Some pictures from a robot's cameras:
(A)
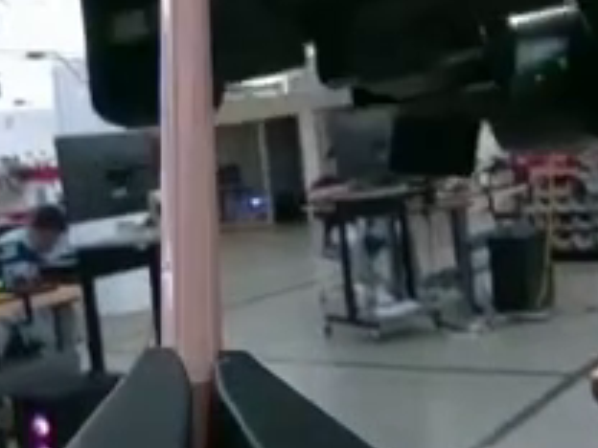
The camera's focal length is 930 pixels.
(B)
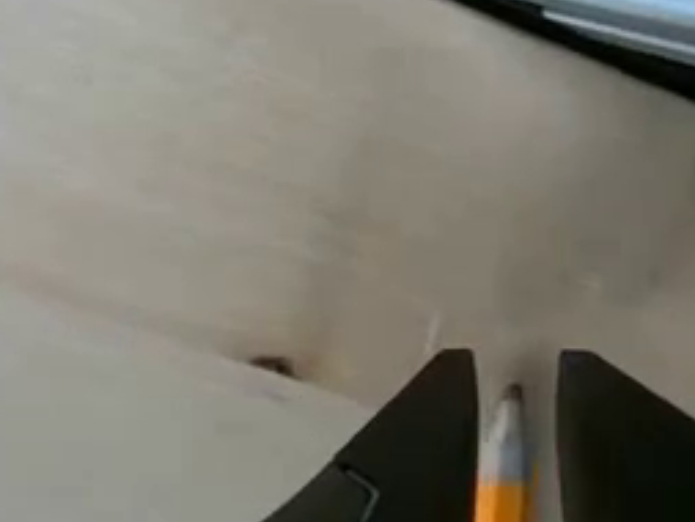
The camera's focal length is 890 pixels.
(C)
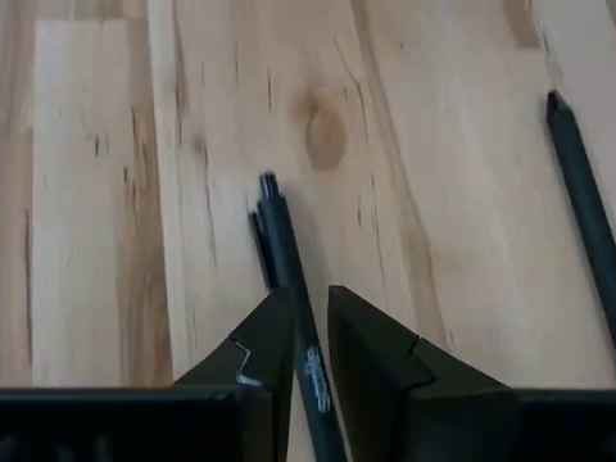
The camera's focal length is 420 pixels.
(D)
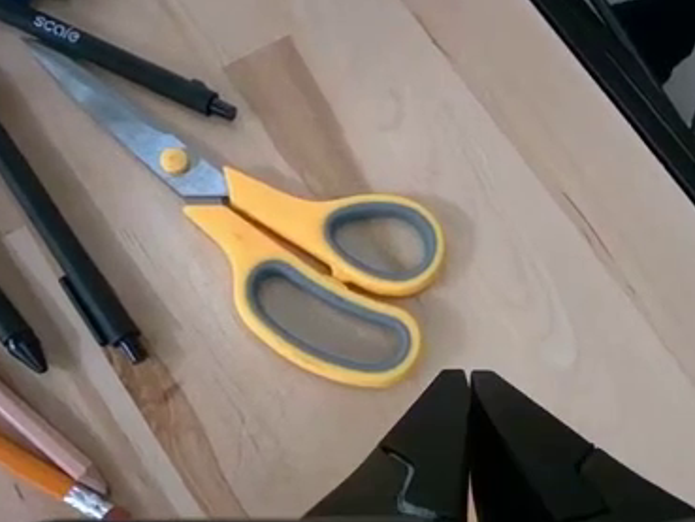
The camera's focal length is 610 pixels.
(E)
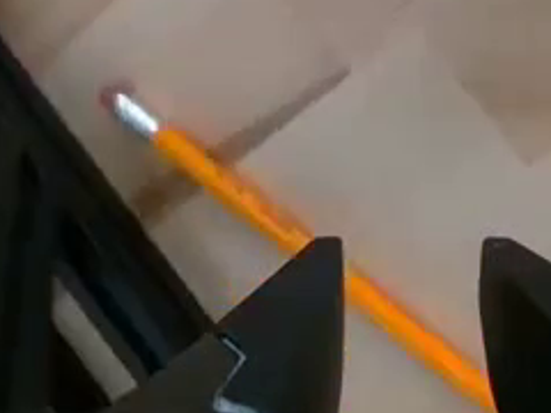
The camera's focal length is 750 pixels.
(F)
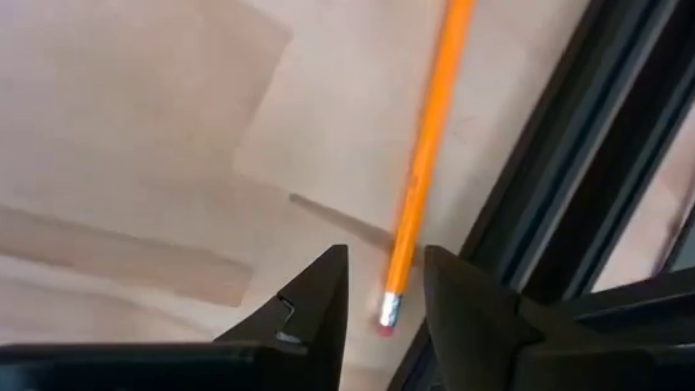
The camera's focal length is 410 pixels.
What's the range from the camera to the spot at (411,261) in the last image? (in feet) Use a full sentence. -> Relative to the camera, the spot at (411,261) in the last image sits at a depth of 0.6 ft.
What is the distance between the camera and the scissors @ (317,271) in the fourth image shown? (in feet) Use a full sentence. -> The scissors @ (317,271) in the fourth image shown has a depth from the camera of 0.8 ft.
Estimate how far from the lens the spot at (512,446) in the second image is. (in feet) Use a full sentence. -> The picture puts the spot at (512,446) in the second image at a depth of 0.4 ft.
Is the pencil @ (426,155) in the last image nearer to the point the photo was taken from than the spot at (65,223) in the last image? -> No.
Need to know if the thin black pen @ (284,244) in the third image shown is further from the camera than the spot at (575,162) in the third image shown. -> No.
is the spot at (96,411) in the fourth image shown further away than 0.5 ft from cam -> Yes.
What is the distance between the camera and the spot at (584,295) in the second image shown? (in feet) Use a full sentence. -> The depth at the spot at (584,295) in the second image shown is 0.4 ft.
